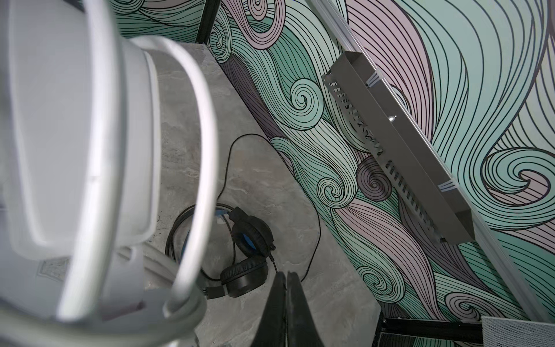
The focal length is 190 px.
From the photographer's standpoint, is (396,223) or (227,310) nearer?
(227,310)

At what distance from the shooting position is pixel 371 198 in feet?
1.979

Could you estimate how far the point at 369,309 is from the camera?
658 mm

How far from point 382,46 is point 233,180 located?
492 mm

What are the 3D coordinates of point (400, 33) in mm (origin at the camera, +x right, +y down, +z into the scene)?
(251, -280, 426)

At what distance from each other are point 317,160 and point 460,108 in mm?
376

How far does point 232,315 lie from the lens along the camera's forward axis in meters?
0.424

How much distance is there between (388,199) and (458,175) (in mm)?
172

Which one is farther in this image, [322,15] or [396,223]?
[396,223]

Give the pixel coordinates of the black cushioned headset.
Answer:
(246, 258)

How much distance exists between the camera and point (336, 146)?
2.012 ft

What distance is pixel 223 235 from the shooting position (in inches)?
19.10

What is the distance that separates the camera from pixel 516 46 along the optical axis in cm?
33.7

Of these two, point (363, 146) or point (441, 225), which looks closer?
point (441, 225)

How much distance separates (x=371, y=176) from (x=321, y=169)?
0.160 metres

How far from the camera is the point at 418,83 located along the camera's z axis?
436 mm

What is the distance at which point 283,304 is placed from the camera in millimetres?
72

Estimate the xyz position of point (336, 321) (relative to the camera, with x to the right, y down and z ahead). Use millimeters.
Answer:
(149, 410, 566)
